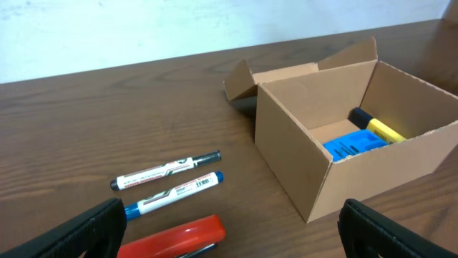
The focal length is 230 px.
If you index the photo as a matrix with rows counted from the top, does the yellow highlighter near (363,120) sit in an earlier row than the blue-capped marker near (191,187)?
1: no
2: yes
-> 2: yes
If the blue-capped marker near (191,187) stays put and the yellow highlighter near (363,120) is nudged so they touch, which way is the yellow highlighter near (363,120) nudged, right or left, as the camera sees it?
1: left
2: right
-> 1: left
Turn this photo 90° to the right: does the blue-capped marker near (191,187) end up below or above the yellow highlighter near (363,120)?
1: above
2: below
-> 1: above
